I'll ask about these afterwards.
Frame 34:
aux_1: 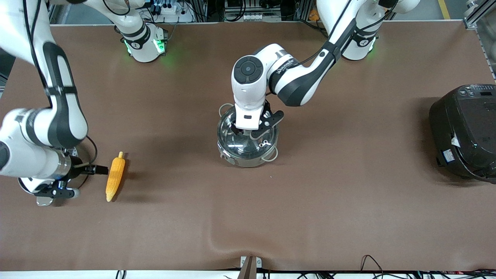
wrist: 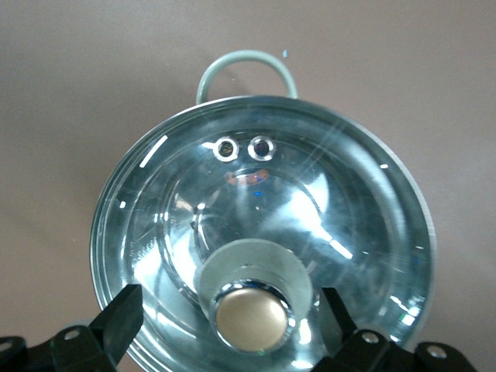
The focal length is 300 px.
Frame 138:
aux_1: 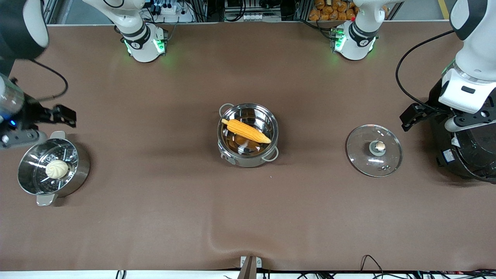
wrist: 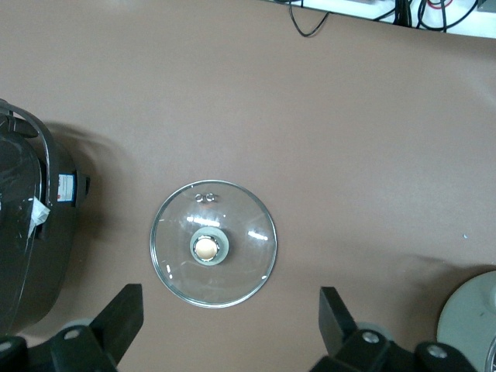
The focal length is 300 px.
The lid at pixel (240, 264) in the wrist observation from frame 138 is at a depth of 568 mm.
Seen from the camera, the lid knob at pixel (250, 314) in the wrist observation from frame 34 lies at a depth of 151 mm.
